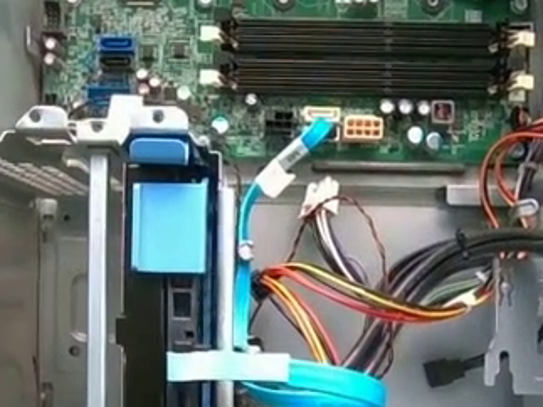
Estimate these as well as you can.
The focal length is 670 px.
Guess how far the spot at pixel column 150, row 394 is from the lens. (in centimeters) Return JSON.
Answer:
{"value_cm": 19.1}
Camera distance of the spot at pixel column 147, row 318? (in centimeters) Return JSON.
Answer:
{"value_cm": 19.4}
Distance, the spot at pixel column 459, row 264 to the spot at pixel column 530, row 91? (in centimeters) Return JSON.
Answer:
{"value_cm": 10.5}
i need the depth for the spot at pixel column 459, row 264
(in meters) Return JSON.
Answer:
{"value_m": 0.304}
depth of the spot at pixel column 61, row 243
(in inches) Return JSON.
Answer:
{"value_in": 13.6}
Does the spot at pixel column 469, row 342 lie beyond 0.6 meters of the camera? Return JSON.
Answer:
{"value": false}
